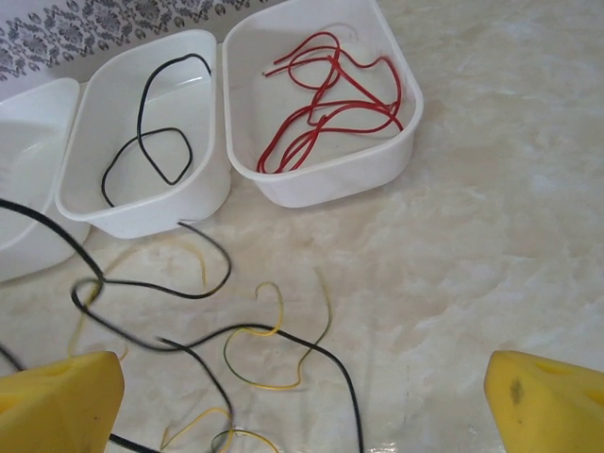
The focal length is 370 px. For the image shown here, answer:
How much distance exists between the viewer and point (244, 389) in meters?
0.276

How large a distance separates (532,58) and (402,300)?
0.921 ft

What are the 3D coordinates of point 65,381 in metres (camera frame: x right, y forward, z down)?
(-0.047, 0.073, 0.030)

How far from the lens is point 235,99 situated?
36.4 centimetres

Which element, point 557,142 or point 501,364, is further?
point 557,142

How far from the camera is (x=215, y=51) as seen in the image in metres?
0.392

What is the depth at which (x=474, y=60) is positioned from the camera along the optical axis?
1.245 feet

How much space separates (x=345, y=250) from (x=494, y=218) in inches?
4.74

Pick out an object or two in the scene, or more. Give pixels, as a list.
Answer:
- red cables (330,105)
- loose black cable (142,132)

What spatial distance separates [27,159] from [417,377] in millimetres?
545

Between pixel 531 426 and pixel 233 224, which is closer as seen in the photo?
pixel 531 426

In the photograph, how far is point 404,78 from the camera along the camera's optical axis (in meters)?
0.308

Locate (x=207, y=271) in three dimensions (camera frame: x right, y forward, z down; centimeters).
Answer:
(-8.6, 33.7, 3.7)

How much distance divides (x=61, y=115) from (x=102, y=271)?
0.829 feet

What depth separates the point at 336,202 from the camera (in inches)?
13.27

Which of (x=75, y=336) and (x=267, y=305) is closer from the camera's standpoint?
(x=267, y=305)

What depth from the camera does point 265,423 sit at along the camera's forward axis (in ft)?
0.855

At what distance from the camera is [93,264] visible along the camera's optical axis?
1.233 feet
